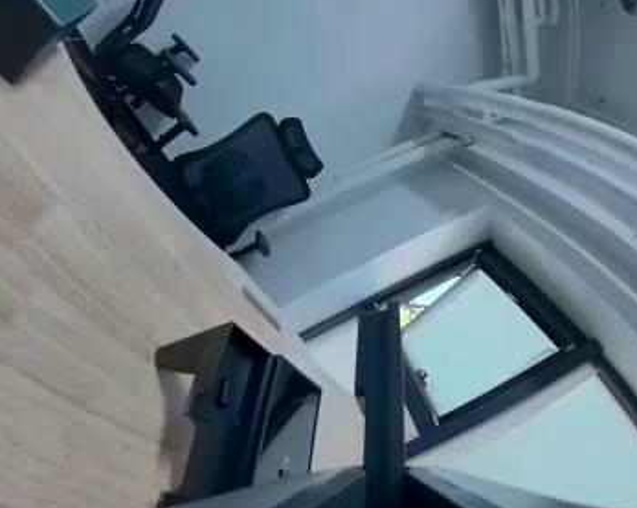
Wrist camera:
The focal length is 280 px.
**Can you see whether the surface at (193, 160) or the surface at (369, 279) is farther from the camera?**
surface at (369, 279)

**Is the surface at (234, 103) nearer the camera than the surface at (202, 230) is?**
No.

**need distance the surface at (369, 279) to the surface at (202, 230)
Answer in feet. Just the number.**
2.9

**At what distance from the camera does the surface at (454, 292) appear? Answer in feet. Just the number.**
5.2

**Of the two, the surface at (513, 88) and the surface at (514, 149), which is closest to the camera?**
surface at (514, 149)

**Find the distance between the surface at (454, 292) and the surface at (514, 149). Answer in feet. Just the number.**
2.9

